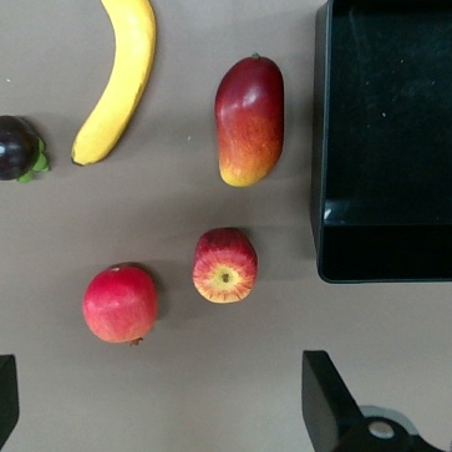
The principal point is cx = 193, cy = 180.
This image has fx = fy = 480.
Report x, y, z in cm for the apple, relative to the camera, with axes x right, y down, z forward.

(2.9, 8.0, 46.0)

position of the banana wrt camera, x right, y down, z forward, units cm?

(-6.6, -11.0, 43.0)

